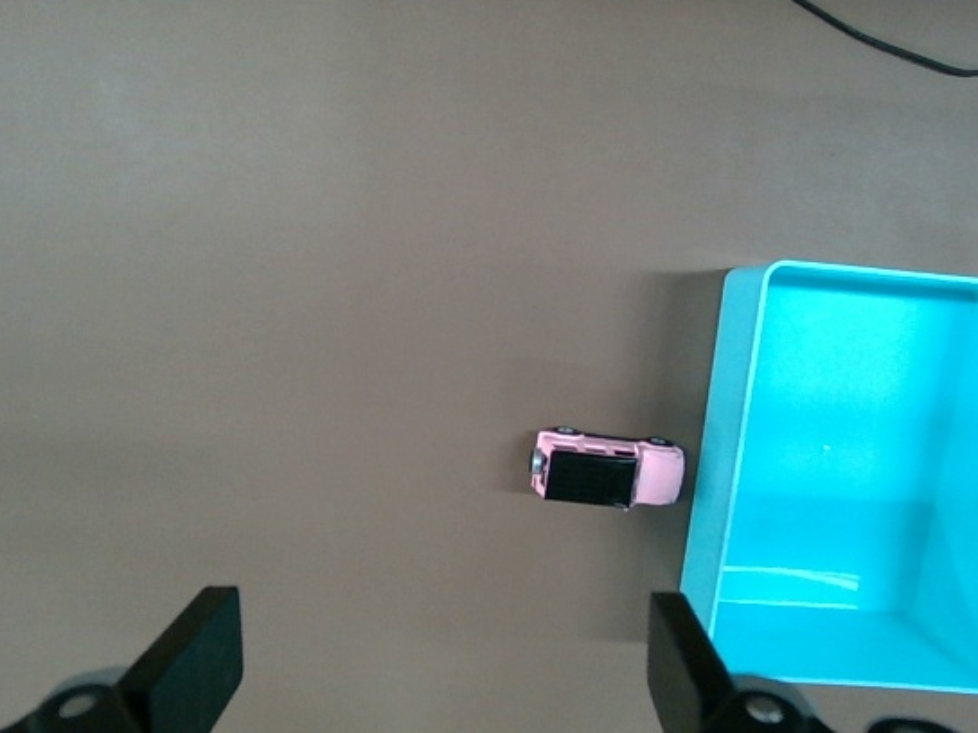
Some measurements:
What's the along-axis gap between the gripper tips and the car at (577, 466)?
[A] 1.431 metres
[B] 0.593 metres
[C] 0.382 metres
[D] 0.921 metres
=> [C] 0.382 metres
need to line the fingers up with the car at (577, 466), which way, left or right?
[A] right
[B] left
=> [A] right
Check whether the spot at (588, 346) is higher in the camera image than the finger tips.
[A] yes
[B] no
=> [A] yes
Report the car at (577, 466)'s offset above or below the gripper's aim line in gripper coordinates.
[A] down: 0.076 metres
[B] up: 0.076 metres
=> [A] down: 0.076 metres
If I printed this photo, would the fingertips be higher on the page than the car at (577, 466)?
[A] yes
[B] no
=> [B] no
